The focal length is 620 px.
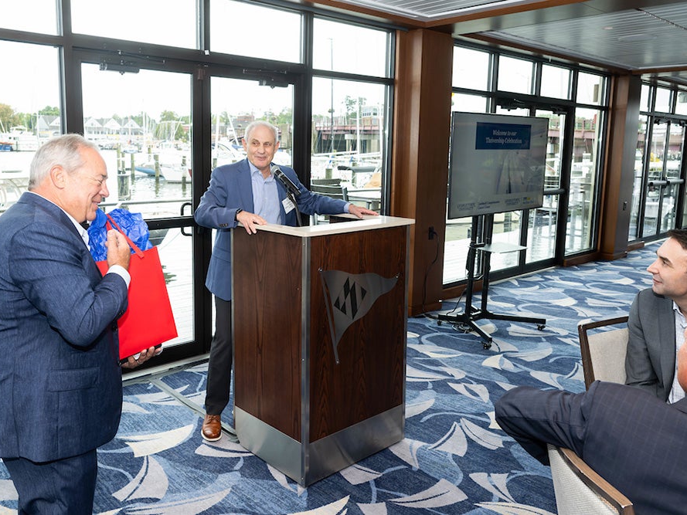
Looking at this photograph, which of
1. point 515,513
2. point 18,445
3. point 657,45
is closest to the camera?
point 18,445

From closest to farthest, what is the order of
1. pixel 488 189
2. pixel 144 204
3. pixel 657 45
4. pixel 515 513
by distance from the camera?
pixel 515 513
pixel 144 204
pixel 488 189
pixel 657 45

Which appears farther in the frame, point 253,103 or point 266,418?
point 253,103

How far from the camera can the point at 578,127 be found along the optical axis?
8.44 metres

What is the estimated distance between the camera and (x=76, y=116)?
386cm

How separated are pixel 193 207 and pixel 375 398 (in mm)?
2135

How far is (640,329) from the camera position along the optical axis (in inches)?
90.5

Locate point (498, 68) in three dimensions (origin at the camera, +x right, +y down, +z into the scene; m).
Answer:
(1.73, -2.11, 6.86)

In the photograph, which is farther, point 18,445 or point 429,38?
point 429,38

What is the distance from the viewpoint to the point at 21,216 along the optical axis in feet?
5.35

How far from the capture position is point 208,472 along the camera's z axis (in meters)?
3.11

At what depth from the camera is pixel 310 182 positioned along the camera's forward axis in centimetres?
519

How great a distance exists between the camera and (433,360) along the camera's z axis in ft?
15.7

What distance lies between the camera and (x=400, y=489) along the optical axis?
298 cm

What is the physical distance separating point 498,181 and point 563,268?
138 inches

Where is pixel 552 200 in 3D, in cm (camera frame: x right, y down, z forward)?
(284, -78, 837)

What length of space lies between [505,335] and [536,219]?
127 inches

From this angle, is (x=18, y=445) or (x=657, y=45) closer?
(x=18, y=445)

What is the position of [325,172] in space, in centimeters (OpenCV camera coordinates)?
(-16, -76, 550)

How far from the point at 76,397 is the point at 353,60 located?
14.5ft

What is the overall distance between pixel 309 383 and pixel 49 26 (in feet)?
8.76

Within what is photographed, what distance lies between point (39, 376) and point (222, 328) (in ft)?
5.59

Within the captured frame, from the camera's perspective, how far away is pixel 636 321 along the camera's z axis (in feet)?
7.58
